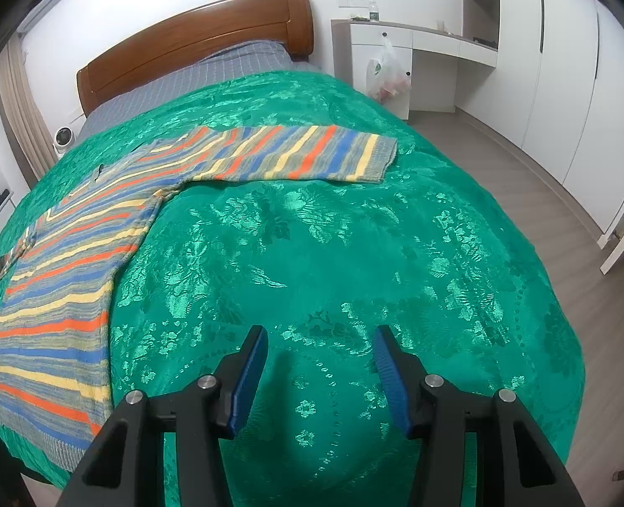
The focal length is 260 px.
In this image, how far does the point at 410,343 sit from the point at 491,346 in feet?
0.16

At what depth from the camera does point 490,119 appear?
150.9cm

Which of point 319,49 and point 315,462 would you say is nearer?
point 315,462

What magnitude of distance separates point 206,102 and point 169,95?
0.74 m

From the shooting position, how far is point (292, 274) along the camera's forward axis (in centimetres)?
17.2

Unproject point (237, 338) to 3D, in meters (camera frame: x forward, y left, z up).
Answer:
(0.142, 0.044, -0.049)

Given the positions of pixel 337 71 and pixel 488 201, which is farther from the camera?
pixel 337 71

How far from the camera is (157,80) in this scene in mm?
1138

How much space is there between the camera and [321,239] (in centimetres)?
18.5

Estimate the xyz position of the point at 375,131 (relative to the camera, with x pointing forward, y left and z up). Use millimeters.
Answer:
(313, -84, 165)

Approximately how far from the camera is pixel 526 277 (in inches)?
5.38

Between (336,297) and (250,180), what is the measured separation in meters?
0.17

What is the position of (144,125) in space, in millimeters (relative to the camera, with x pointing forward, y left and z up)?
(595, 513, 396)

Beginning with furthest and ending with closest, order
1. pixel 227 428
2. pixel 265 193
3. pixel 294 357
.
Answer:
pixel 265 193 → pixel 294 357 → pixel 227 428

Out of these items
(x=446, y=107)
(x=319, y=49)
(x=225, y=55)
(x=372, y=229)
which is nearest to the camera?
(x=372, y=229)

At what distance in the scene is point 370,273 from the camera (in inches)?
6.26

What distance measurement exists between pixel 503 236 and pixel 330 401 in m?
0.18

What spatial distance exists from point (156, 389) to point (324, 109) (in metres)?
0.42

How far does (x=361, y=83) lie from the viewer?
1.31 metres

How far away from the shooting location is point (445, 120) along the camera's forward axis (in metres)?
1.80

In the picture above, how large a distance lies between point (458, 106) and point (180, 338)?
2621mm

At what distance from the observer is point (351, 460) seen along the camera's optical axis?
0.09 meters
